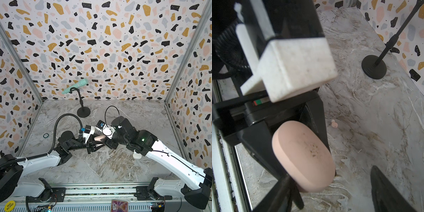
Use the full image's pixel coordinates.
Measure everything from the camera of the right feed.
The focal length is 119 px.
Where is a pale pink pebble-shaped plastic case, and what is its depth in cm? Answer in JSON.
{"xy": [302, 157], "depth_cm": 9.0}
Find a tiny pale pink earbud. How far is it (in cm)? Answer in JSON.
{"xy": [333, 123], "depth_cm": 38.9}
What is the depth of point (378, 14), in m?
0.613
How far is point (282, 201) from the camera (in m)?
0.070
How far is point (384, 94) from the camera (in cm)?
49.0
